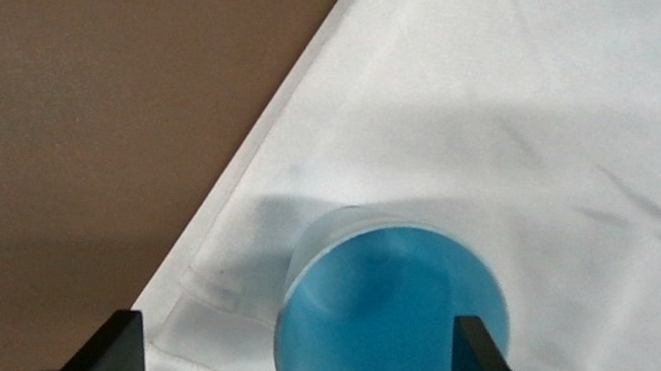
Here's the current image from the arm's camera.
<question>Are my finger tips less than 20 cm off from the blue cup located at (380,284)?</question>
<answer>Yes.</answer>
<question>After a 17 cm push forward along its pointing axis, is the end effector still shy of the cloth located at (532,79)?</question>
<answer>No.</answer>
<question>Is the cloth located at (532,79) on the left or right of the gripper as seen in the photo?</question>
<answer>Right.</answer>
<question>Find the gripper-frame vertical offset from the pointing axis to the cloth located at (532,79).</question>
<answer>Up by 8.4 cm.</answer>
